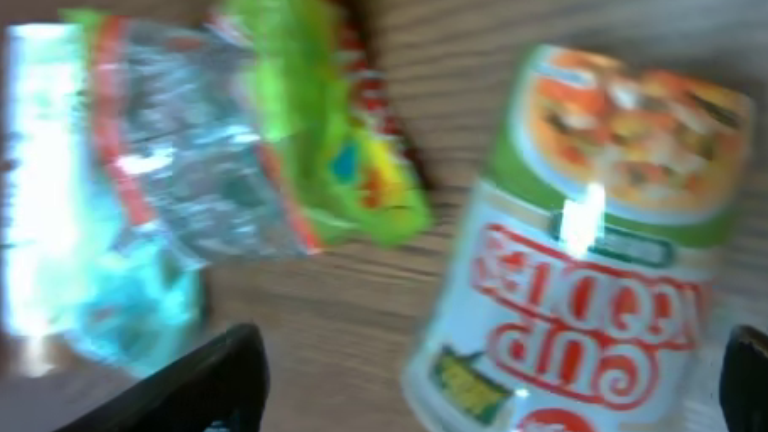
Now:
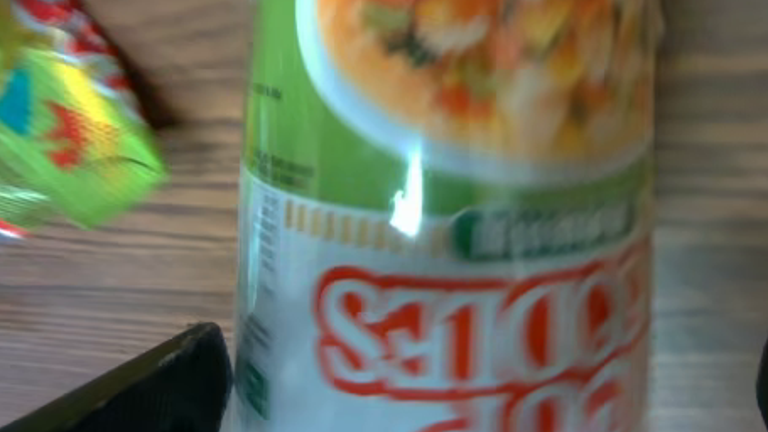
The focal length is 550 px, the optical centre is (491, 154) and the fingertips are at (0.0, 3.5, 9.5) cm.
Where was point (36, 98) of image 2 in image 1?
[357, 161]
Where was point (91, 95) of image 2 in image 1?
[387, 162]
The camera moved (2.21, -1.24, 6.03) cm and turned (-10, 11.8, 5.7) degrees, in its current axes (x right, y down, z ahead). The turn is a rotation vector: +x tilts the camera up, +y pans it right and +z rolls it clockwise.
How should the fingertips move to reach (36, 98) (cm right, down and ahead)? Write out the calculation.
Same point in image 1: (357, 161)
Lens distortion: small
Without the rotation = (357, 161) rotated by (10, -11.8, -5.7) degrees = (223, 81)
Disparity in x = 223 - 36 = 187 px
Pixels from centre = 223 - 491 = -268 px
Depth = (focal length × move right - pixels from centre × move ahead) / disparity = (550 × 2.21 - (-268) × 6.03) / 187 = (1215.5 - (-1616.04)) / 187 = 2831.54 / 187 = 15.1 cm
Right of the camera ≈ -12.7 cm
Down from the camera ≈ -1.6 cm
From the fingertips = (right, down, depth) - fingertips = (-12.7, -1.6, 15.1) - (0.0, 3.5, 9.5) = (-12.7, -5.1, 5.6) cm
Between the fingers? no
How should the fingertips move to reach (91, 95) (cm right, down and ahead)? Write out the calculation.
Same point in image 1: (387, 162)
Lens distortion: small
Without the rotation = (387, 162) rotated by (10, -11.8, -5.7) degrees = (257, 80)
Disparity in x = 257 - 91 = 166 px
Pixels from centre = 257 - 491 = -234 px
Depth = (focal length × move right - pixels from centre × move ahead) / disparity = (550 × 2.21 - (-234) × 6.03) / 166 = (1215.5 - (-1411.02)) / 166 = 2626.52 / 166 = 15.8 cm
Right of the camera = (x - centre x) × depth / focal length = (91 - 491) × 15.8 / 550 = -11.5 cm
Down from the camera = (y - centre y) × depth / focal length = (95 - 154) × 15.8 / 550 = -1.7 cm
From the fingertips = (right, down, depth) - fingertips = (-11.5, -1.7, 15.8) - (0.0, 3.5, 9.5) = (-11.5, -5.2, 6.3) cm
Between the fingers? no
